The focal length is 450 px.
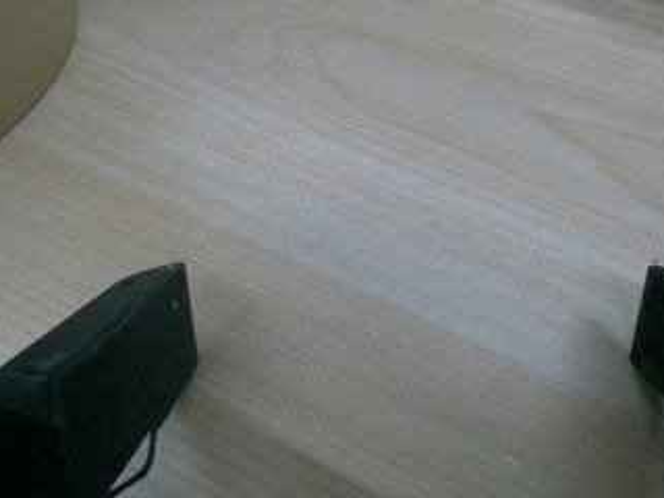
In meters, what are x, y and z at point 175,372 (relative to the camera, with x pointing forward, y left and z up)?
(0.079, 0.026, -0.021)

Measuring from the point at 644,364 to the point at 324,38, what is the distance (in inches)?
4.96

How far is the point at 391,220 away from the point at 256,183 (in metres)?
0.037

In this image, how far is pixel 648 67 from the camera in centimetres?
12.9

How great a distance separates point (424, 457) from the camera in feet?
0.283

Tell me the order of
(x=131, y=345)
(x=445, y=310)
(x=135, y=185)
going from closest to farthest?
(x=131, y=345) < (x=445, y=310) < (x=135, y=185)

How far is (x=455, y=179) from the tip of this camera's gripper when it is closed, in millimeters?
28

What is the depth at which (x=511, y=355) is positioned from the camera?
0.093m

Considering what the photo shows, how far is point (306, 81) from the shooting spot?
136 millimetres

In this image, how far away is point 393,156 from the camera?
0.120 m

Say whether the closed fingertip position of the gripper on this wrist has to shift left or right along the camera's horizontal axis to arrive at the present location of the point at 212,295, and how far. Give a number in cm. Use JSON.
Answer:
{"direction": "left", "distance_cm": 4.6}

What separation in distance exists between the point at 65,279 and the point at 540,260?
112 millimetres

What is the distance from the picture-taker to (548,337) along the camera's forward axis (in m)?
0.094

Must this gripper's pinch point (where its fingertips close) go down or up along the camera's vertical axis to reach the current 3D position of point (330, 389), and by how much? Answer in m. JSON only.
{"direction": "down", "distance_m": 0.023}

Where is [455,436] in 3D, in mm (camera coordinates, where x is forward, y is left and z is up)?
(87, -25, -37)

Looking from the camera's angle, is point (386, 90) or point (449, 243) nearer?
point (449, 243)

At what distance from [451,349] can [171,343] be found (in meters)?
0.056

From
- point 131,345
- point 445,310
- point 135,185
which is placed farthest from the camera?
point 135,185

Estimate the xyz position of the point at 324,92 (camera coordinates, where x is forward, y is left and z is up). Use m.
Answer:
(0.133, 0.002, 0.046)

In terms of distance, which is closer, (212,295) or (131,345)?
(131,345)

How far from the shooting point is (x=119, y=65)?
0.145 metres

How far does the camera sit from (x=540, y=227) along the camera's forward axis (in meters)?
0.107

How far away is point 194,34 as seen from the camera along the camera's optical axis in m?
0.149

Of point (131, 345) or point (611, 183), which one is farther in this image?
point (611, 183)

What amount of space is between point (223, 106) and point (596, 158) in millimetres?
105

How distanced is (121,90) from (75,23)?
0.036m

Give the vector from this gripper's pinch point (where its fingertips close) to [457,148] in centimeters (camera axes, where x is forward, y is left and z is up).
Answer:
(0.9, -1.6, 3.4)
